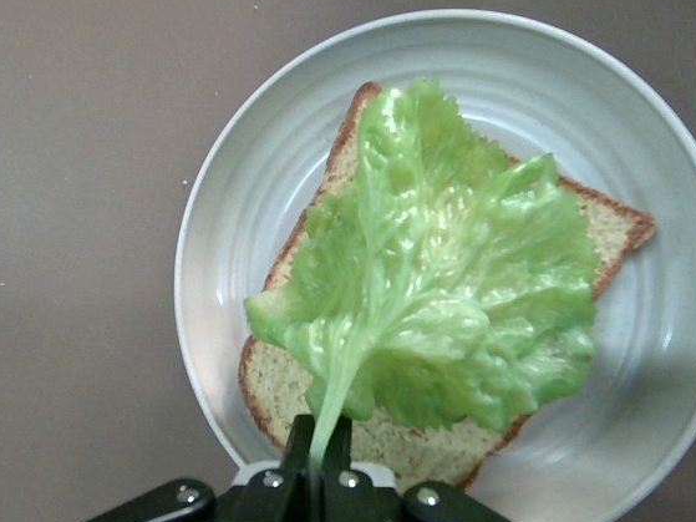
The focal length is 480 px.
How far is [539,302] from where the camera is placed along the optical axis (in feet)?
0.423

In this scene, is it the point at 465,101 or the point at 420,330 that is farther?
the point at 465,101

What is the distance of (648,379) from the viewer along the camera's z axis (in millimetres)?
163

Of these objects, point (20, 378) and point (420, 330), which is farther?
point (20, 378)

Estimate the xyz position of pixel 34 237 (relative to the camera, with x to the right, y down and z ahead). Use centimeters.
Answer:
(-16.6, -1.2, 25.5)

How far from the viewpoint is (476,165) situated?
0.456 feet

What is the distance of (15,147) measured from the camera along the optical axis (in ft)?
0.862

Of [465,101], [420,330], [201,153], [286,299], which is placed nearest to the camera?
[420,330]

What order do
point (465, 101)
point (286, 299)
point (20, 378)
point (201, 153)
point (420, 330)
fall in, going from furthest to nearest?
point (20, 378), point (201, 153), point (465, 101), point (286, 299), point (420, 330)

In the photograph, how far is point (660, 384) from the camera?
16.0 cm

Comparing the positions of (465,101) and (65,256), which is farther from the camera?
(65,256)

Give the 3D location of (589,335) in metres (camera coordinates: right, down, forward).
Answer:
(0.066, 0.021, 0.130)

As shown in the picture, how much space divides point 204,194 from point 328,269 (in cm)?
8.6

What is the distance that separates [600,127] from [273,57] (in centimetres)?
14.4

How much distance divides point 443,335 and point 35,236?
233 mm

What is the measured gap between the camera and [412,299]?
126 millimetres

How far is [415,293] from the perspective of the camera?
12.6 cm

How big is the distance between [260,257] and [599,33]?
0.537 ft

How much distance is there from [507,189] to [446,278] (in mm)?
31

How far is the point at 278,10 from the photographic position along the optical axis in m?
0.225

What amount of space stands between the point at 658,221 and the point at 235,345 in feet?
0.552

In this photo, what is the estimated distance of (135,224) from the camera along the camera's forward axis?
23.9 centimetres

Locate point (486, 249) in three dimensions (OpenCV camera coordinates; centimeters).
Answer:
(3.8, -0.3, 13.1)
